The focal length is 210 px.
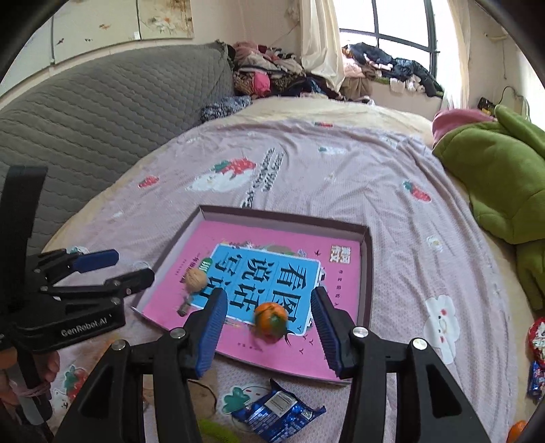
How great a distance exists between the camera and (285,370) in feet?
0.64

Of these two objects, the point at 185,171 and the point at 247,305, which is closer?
the point at 247,305

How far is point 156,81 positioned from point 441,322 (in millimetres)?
1300

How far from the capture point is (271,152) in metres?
0.54

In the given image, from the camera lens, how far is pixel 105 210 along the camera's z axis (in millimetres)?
456

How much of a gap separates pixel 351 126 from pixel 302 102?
597 millimetres

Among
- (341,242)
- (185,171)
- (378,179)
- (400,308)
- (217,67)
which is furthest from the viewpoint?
(217,67)

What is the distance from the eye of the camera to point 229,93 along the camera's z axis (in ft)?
4.16

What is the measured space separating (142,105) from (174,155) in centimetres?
41.6

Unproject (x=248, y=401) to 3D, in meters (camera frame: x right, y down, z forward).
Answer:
(-0.024, 0.172, 0.170)

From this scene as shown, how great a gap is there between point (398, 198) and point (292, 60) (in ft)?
6.32

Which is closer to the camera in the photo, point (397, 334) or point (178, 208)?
point (397, 334)

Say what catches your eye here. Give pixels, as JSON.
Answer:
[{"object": "window", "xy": [401, 30]}]

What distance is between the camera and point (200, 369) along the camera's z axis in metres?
0.06

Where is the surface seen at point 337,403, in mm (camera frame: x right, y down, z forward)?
(70, 172, 160)

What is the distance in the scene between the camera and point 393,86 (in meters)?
1.61

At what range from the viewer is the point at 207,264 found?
12.23 inches

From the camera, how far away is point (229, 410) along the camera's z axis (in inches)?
6.34
